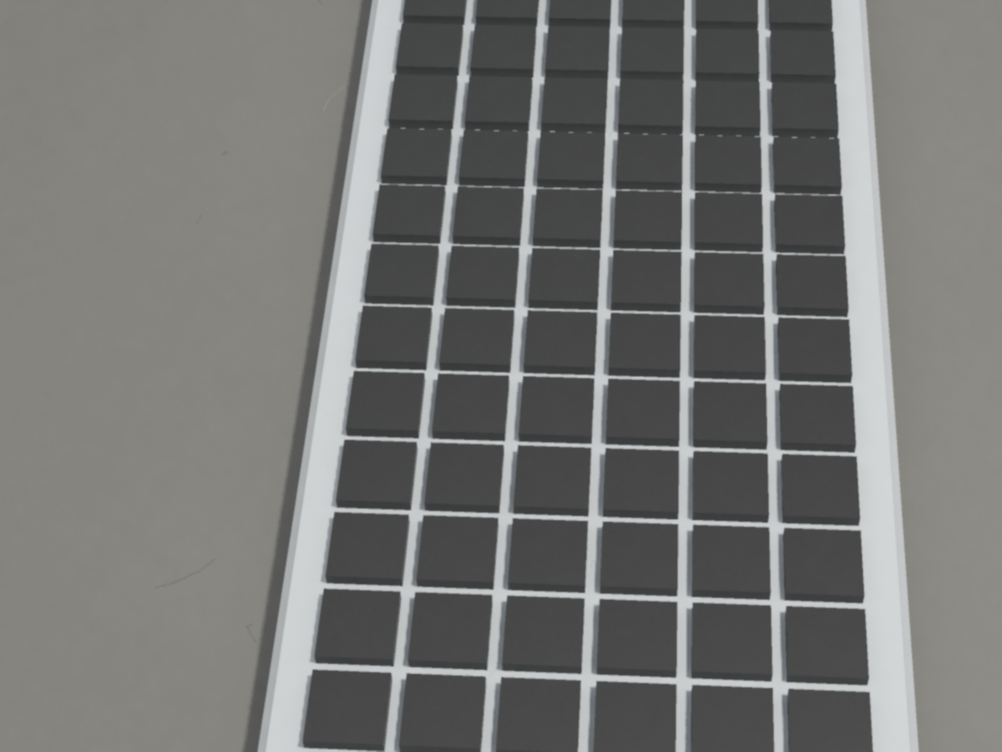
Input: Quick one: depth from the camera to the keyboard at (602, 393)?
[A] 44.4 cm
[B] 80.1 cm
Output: [A] 44.4 cm
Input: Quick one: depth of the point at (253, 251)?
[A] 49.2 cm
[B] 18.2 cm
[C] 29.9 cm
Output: [A] 49.2 cm
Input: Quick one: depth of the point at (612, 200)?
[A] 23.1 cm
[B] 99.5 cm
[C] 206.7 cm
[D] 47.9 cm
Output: [D] 47.9 cm
